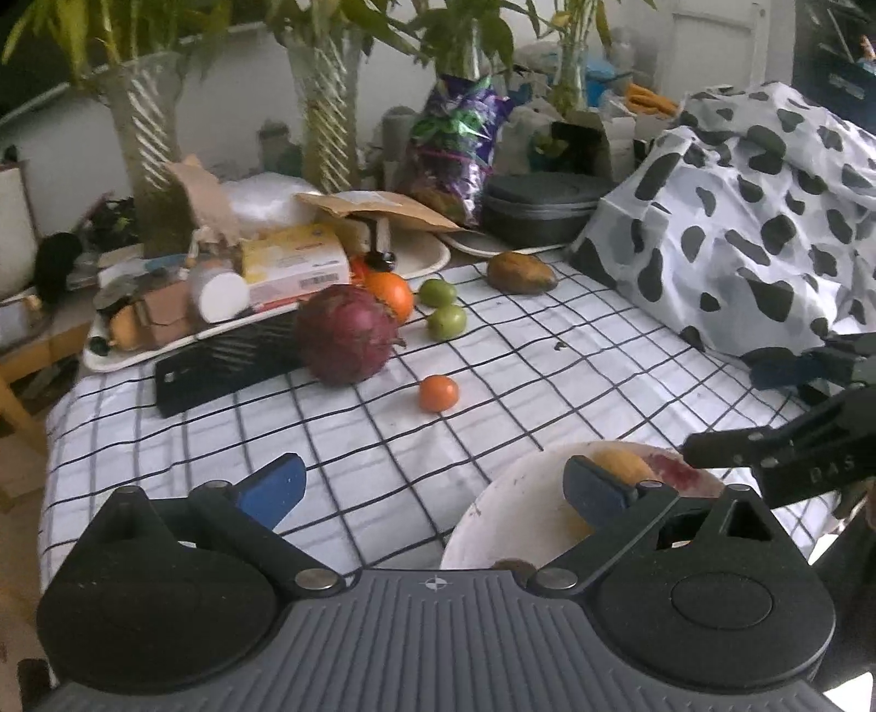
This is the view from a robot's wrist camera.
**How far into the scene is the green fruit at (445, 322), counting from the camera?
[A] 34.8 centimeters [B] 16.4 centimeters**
A

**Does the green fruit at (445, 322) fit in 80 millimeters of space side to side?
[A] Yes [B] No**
A

